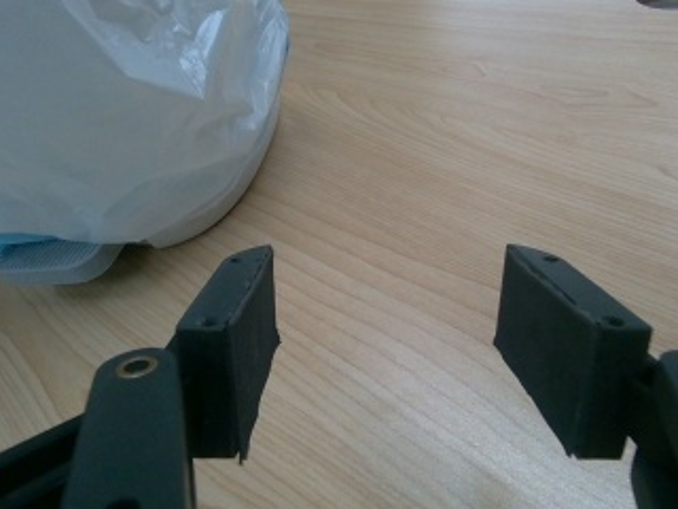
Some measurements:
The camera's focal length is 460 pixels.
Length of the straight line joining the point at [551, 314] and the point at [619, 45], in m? Approximately 0.278 meters
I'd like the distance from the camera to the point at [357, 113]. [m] Approximately 0.300 meters
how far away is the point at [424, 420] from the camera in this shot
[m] Approximately 0.160 meters
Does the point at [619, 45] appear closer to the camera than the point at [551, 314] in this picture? No
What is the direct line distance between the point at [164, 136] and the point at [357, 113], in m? Approximately 0.152 meters
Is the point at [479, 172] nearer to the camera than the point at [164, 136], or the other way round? The point at [164, 136]
